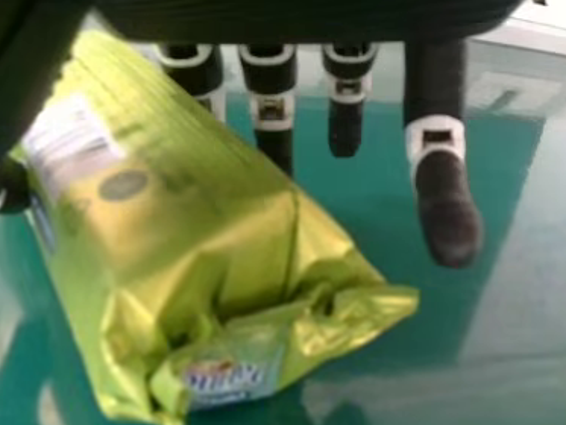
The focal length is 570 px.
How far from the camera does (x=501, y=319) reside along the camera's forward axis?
0.15 m

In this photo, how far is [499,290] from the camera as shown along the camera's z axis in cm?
16.1

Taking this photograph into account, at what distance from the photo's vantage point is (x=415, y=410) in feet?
0.41

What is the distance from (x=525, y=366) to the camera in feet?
0.45

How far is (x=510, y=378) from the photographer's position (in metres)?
0.13

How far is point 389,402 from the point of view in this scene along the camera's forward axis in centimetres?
12.6

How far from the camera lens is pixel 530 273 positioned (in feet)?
0.56

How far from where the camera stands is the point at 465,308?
154mm

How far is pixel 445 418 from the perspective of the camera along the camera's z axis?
0.406ft
